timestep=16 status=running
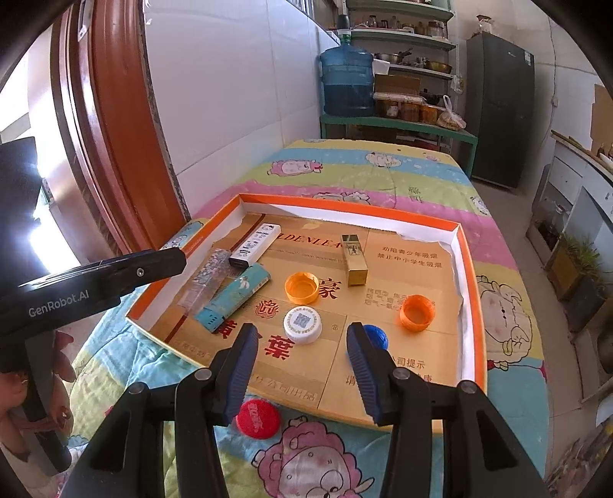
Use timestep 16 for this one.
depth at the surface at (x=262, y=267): 22.9 centimeters
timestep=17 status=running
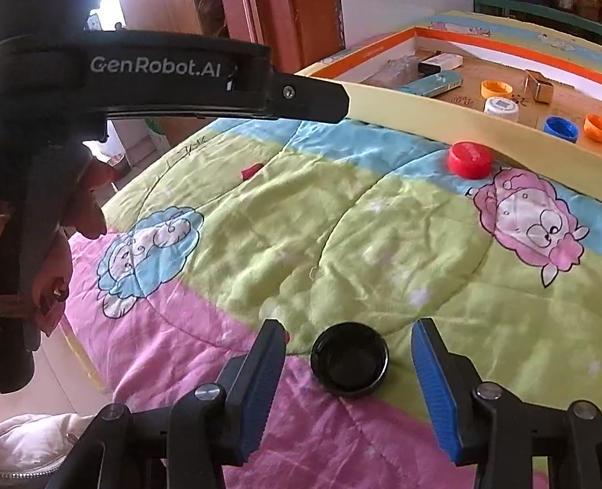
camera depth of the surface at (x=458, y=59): 30.9 centimeters
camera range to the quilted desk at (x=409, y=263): 15.8 centimeters
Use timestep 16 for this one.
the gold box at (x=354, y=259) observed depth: 21.6 centimeters
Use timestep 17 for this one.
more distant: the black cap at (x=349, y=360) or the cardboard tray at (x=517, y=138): the cardboard tray
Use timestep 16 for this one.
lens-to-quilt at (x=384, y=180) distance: 39.8 centimeters
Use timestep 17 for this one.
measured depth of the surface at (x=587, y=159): 14.6 centimeters
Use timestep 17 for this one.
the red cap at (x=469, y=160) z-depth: 18.6 centimeters
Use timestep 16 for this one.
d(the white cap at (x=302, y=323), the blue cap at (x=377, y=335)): 5.9 centimeters
